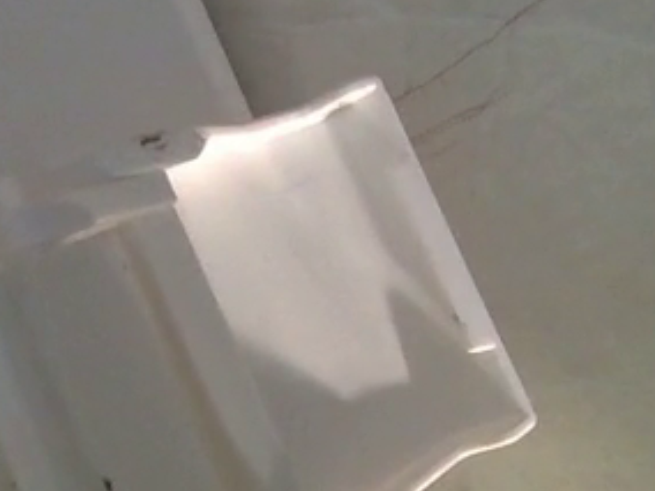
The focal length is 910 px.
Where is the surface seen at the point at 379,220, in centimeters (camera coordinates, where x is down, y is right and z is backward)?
(-0.3, 0.6, -11.2)

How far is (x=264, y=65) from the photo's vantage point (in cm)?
13.1

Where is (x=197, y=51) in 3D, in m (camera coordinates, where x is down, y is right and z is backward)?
(-0.026, -0.018, -0.122)

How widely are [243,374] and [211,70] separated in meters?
0.056

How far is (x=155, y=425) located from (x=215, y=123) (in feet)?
0.179

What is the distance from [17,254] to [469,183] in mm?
68

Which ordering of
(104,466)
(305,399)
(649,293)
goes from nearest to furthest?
(104,466), (305,399), (649,293)

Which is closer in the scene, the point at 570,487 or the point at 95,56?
the point at 95,56

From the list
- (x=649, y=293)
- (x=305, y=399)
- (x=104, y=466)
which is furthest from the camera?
(x=649, y=293)

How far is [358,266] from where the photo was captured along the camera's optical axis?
106 mm

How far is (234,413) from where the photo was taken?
79 mm

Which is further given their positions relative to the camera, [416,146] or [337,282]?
[416,146]

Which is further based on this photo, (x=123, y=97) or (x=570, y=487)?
(x=570, y=487)

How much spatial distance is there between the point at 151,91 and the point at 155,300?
3.7 cm

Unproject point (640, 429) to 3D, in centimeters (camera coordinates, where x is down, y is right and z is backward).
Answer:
(2.3, 3.8, -11.7)

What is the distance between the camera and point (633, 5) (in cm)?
11.0

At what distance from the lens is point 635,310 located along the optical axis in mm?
115

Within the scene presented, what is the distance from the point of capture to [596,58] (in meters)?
0.112

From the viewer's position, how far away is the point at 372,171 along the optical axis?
11.5 cm

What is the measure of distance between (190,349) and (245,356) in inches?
0.41

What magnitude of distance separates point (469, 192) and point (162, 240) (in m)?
0.054

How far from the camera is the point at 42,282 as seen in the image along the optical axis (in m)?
0.069

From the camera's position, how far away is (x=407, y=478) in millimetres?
101
